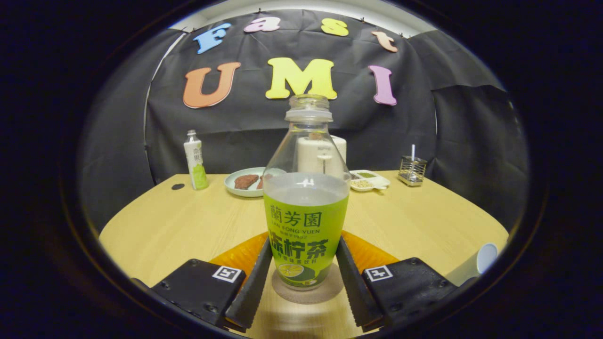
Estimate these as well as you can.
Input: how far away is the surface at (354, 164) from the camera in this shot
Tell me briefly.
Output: Seen from the camera, the surface at (354, 164) lies at a depth of 71.7 cm.
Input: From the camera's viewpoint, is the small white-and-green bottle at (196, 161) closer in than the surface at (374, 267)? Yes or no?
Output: No.
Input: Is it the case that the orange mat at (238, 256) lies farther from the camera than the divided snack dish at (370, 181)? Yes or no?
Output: No.
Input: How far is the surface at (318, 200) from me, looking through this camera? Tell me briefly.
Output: The distance from the camera to the surface at (318, 200) is 8.6 cm.
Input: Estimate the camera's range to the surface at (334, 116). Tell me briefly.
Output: The estimated depth of the surface at (334, 116) from the camera is 63.7 cm.
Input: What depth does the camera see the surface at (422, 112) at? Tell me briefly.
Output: Measured from the camera, the surface at (422, 112) is 66.5 cm away.
